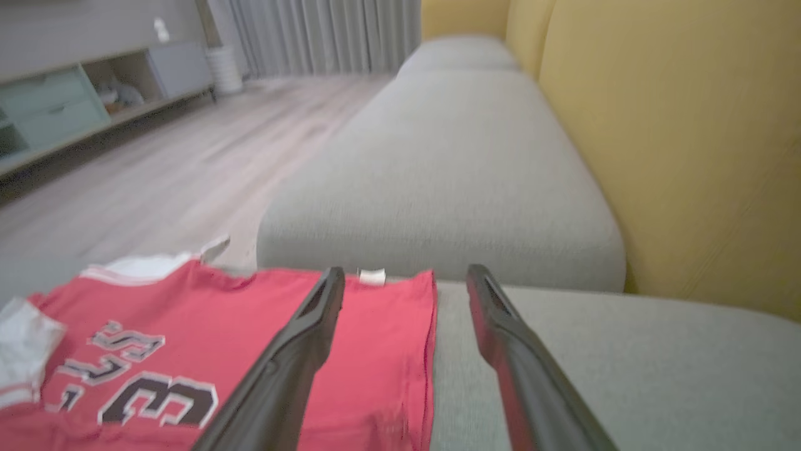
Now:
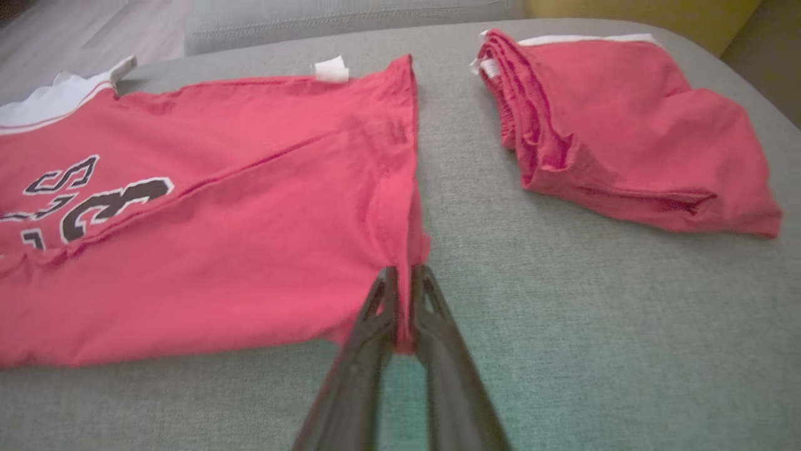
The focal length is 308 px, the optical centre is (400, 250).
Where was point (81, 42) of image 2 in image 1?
[200, 157]
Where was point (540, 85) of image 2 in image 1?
out of view
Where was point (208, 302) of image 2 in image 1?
out of view
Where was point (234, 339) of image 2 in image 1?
out of view
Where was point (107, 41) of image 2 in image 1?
[221, 160]
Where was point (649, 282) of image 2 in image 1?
out of view
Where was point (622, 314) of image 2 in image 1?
out of view
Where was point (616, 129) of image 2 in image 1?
out of view
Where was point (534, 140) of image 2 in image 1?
out of view
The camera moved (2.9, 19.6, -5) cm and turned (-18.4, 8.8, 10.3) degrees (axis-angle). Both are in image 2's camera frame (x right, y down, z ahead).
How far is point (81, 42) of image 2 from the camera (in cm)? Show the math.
In image 1: (200, 157)
Lens distortion: too large to triangulate
Depth by eye ≈ 128.1 cm
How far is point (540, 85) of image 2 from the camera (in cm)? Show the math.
In image 1: out of view, so can't triangulate
Depth by eye ≈ 16.6 cm
